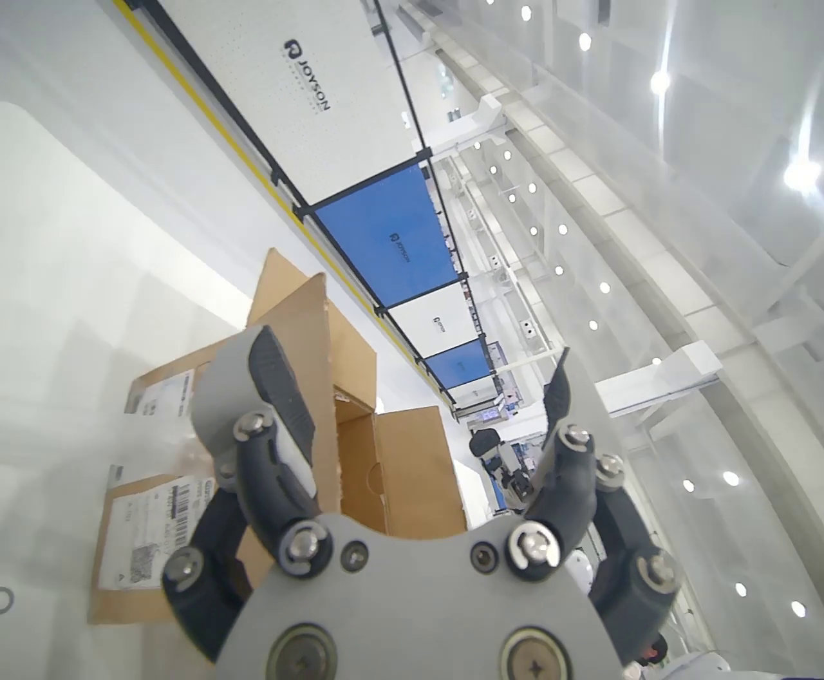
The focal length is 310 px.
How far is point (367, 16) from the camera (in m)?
1.58
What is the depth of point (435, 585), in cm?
5.2
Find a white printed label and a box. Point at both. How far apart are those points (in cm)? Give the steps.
White printed label: pixel (152, 523), depth ≈ 23.3 cm
Box: pixel (384, 471), depth ≈ 49.7 cm
Gap across the image ≈ 17.1 cm
Depth gap = 49.7 − 23.3 = 26.4 cm
Distance = √(gap across the image² + depth gap²) = √(17.1² + 26.4²) = 31.5 cm
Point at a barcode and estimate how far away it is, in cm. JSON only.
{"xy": [181, 499], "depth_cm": 23.1}
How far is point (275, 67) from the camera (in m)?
1.67
